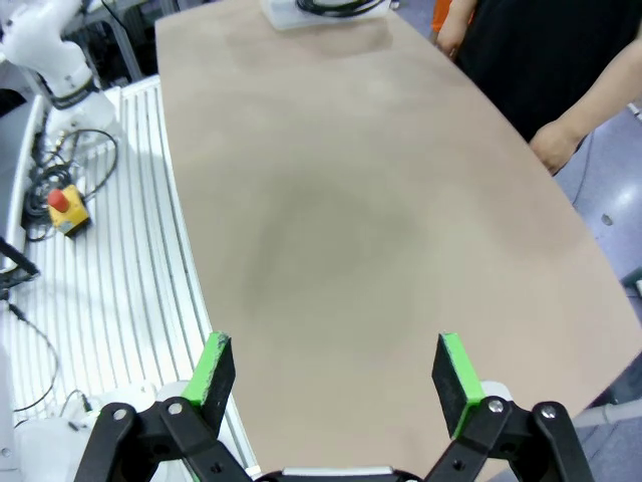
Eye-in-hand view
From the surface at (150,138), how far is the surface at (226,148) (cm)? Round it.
35 centimeters

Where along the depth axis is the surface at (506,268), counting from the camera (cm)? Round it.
46 centimeters

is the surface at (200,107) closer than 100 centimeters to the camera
yep

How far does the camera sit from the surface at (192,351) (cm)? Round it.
55 centimeters

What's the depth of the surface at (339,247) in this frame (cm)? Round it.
48 centimeters

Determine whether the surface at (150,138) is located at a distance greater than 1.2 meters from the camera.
nope

